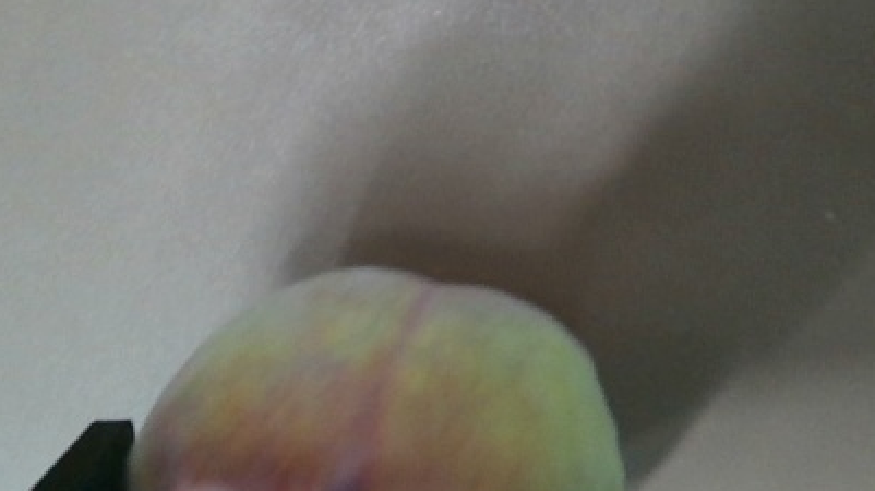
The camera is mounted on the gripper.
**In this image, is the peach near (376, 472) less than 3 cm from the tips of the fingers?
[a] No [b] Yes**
[a]

